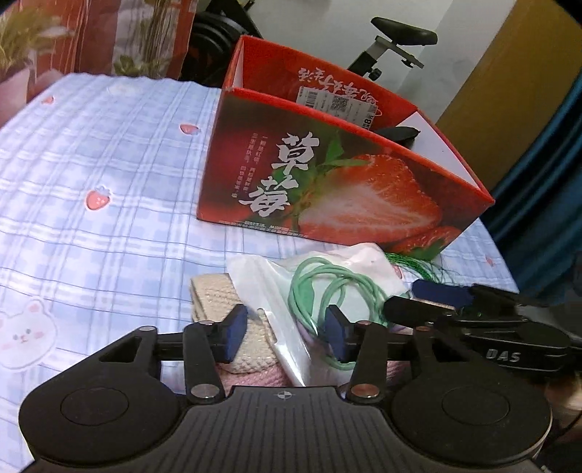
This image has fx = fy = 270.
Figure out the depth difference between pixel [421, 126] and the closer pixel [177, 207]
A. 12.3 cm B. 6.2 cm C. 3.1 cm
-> A. 12.3 cm
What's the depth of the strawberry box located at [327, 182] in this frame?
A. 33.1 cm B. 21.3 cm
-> B. 21.3 cm
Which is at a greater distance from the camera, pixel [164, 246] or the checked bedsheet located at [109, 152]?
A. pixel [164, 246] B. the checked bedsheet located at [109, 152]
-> B. the checked bedsheet located at [109, 152]
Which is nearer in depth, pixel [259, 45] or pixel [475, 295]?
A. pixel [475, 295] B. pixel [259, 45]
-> A. pixel [475, 295]
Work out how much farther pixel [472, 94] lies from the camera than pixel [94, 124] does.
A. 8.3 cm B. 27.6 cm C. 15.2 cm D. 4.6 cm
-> B. 27.6 cm
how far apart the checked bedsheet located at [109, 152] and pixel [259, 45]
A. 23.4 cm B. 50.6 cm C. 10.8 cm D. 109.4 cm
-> A. 23.4 cm
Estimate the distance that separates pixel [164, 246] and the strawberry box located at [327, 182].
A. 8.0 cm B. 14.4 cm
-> B. 14.4 cm
